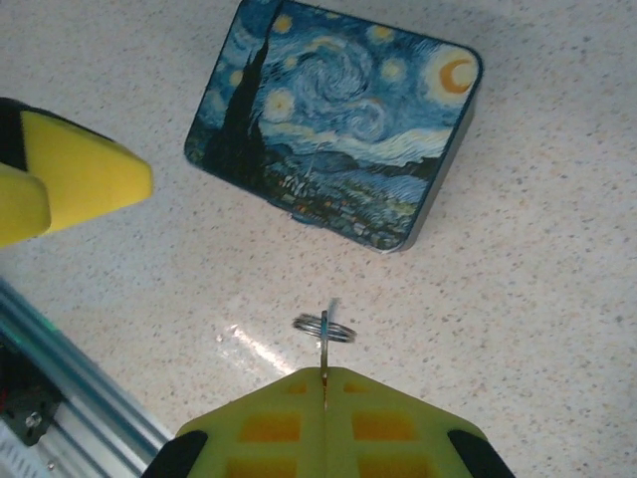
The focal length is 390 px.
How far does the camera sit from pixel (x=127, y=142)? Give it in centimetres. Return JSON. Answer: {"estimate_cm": 39.5}
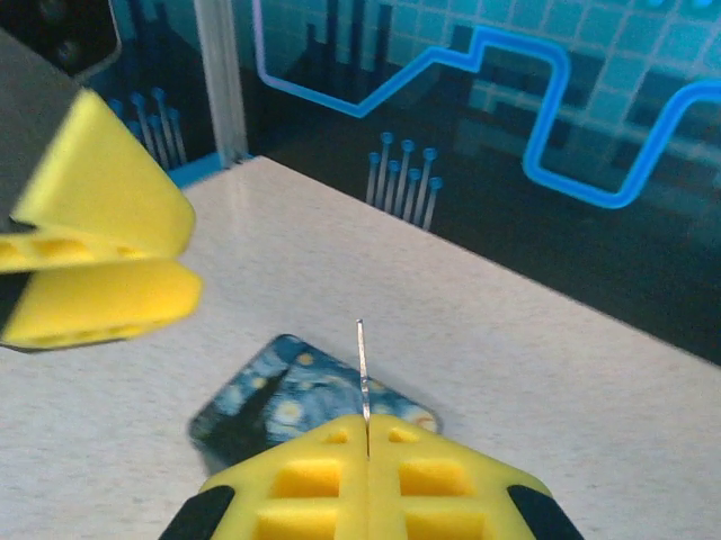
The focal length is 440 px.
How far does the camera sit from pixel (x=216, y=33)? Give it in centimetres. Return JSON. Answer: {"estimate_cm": 72.7}
